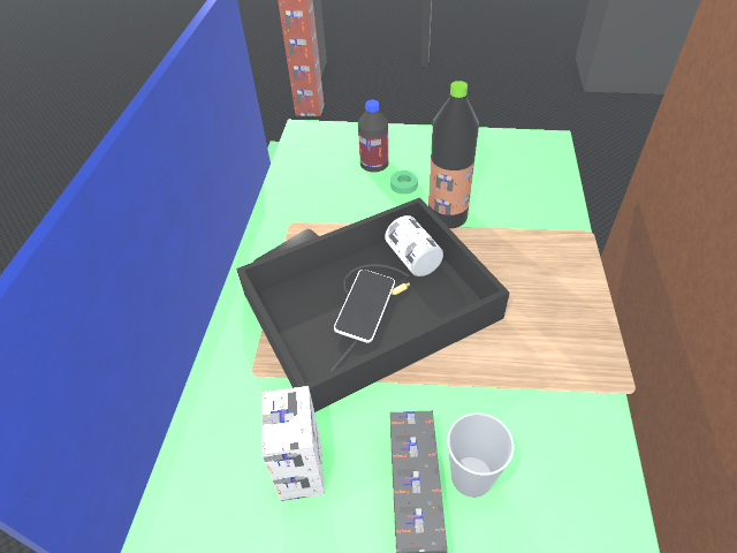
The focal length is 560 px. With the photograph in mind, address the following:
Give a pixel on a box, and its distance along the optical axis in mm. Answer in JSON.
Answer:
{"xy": [291, 442], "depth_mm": 715}

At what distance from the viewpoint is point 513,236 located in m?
1.178

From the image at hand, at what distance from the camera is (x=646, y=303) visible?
4.474 feet

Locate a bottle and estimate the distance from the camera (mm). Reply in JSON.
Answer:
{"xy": [373, 138], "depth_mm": 1272}

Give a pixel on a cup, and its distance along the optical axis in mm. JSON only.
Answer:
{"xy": [478, 453], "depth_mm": 843}

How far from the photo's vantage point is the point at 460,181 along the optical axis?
3.633 feet

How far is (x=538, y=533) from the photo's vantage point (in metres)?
0.780

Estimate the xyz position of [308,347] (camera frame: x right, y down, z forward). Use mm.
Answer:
(-108, 127, 1005)

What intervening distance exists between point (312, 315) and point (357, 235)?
0.190m

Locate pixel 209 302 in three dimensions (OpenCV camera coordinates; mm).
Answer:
(-353, 57, 1248)

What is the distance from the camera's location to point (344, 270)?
1.127m

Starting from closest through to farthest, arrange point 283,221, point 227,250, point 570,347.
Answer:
point 570,347, point 283,221, point 227,250

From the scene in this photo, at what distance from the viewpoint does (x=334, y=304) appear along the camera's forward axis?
106.8 cm

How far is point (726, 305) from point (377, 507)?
719mm

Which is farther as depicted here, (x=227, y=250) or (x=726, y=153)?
(x=227, y=250)

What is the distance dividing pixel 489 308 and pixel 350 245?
12.50 inches

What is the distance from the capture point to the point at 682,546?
110.4 cm

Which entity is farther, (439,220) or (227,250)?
(227,250)

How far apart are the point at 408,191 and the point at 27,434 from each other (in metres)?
0.865

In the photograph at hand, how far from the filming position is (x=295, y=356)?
99.3cm
